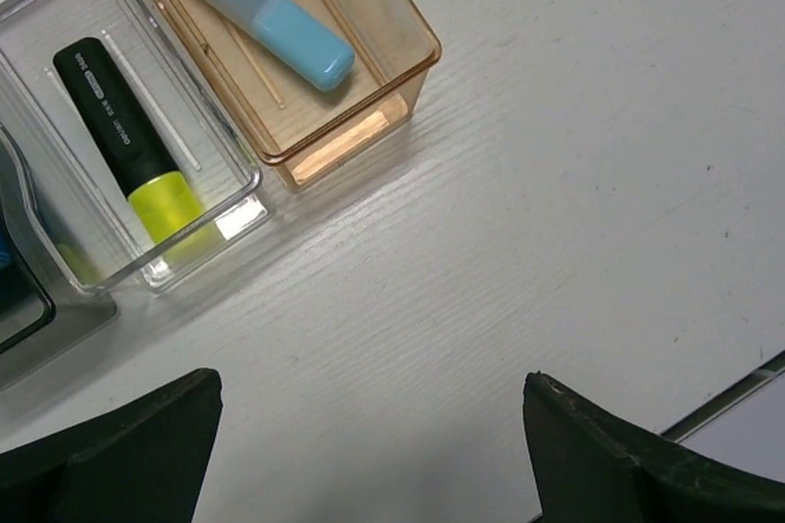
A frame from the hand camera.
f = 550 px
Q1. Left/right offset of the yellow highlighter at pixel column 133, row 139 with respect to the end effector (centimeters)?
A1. left 11.0 centimeters

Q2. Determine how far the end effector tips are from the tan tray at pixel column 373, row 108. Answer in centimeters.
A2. 10.9 centimeters

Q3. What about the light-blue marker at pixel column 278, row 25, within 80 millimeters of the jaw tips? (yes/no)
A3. no

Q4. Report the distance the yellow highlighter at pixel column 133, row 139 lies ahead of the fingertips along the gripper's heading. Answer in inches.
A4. 5.3 inches

